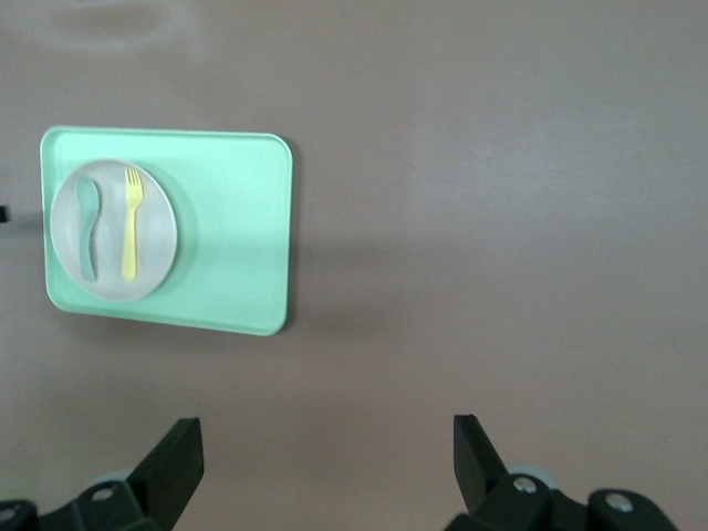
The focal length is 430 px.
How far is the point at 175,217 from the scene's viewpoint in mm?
590

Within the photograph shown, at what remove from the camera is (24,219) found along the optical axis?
0.639 meters

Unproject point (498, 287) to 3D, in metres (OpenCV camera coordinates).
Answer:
(0.173, 0.024, 0.522)

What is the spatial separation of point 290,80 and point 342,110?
0.078 metres

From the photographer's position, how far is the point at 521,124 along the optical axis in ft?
1.616

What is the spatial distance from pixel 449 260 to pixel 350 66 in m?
0.267

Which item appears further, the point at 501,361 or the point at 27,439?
the point at 27,439

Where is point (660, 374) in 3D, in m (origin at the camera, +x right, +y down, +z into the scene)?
(0.358, 0.126, 0.498)

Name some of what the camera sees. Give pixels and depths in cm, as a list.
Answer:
- plate (157, 238): 59.7 cm
- tray (232, 221): 57.4 cm

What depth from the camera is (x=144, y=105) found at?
580mm

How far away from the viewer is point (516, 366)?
530mm

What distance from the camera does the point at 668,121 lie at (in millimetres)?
463

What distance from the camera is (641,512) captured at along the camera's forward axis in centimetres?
9.1

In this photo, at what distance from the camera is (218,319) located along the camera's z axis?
1.960 ft

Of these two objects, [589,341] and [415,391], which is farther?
[415,391]

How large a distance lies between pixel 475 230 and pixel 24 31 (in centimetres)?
67.9

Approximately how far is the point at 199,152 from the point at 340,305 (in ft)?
0.913

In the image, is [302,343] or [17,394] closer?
[302,343]
